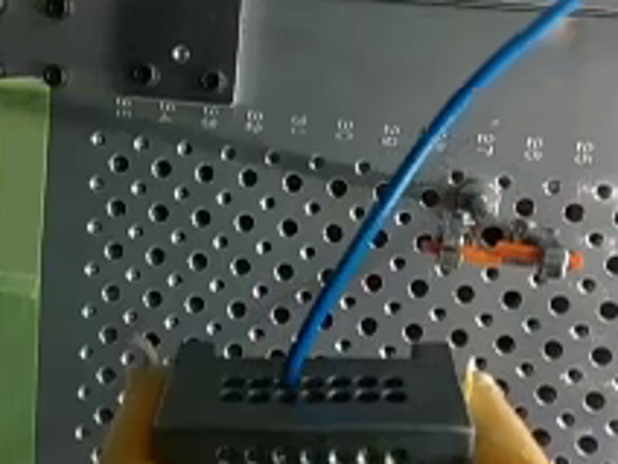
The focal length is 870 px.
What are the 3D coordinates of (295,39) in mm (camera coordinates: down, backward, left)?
(-82, -380, 6)

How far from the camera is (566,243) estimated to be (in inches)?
14.72

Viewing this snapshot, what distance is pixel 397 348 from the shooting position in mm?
389

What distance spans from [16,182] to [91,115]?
4.9cm

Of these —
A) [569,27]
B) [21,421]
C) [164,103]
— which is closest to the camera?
[569,27]

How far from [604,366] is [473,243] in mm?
186

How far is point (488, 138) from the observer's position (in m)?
0.373

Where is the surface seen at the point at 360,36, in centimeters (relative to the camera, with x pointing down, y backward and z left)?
(-8.2, -37.6, -2.2)

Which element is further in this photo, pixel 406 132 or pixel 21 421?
pixel 21 421

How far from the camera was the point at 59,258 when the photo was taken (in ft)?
1.336

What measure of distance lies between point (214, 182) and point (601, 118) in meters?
0.167

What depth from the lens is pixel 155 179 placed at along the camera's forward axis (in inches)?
15.58

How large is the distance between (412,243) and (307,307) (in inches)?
2.17

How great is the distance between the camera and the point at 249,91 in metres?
0.385

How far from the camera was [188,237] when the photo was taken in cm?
39.7

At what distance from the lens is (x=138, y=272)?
40.7cm

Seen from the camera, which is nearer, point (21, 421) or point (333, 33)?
point (333, 33)

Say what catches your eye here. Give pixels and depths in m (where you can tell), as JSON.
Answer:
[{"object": "black connector", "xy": [316, 412]}, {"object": "orange forked clip", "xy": [497, 252], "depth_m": 0.219}]
